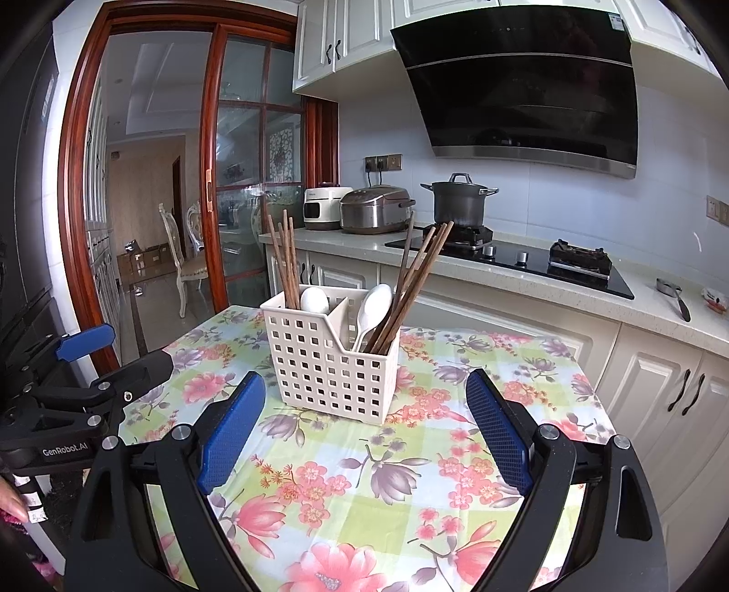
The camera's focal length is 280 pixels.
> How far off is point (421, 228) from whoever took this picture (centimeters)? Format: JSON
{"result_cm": 129.6}
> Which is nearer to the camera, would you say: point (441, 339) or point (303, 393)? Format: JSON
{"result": "point (303, 393)"}
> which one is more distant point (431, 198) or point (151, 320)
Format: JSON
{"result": "point (151, 320)"}
